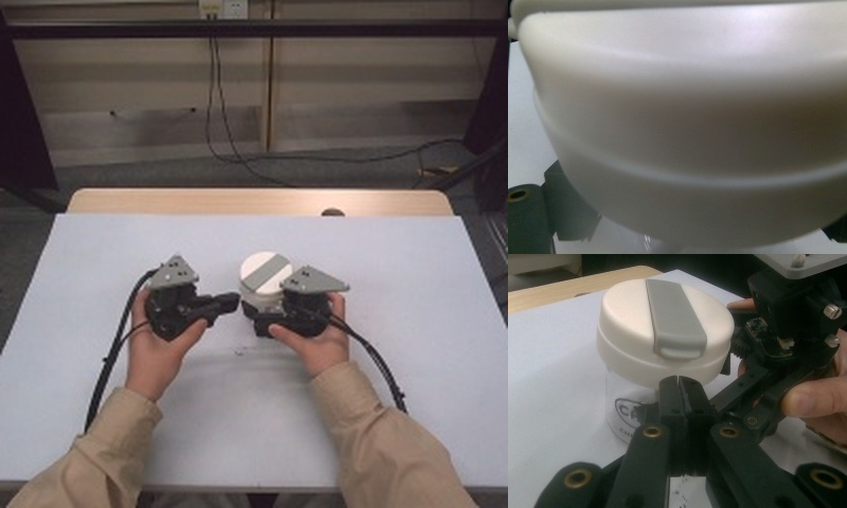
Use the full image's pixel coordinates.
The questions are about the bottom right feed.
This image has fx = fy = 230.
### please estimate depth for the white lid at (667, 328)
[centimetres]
Somewhere near 12.0 cm.

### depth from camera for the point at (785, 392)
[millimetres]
It's about 125 mm away.

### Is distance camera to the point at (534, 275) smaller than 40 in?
No

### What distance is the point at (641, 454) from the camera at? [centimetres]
Approximately 6.1 cm.

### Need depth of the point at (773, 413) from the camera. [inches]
4.9 in or so.

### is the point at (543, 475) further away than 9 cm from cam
Yes

